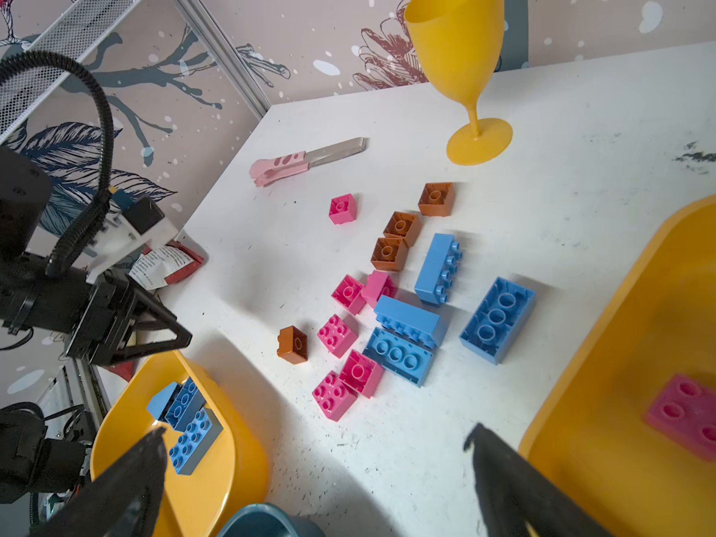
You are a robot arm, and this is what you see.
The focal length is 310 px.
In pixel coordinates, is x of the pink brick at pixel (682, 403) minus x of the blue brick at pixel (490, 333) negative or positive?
Positive
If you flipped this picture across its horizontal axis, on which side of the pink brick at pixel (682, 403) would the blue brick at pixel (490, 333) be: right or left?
Left
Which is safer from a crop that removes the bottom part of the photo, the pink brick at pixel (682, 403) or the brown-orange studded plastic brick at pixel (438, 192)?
The brown-orange studded plastic brick
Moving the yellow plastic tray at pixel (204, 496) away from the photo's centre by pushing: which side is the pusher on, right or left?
Right
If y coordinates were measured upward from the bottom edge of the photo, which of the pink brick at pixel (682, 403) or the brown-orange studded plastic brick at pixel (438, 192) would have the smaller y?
The pink brick
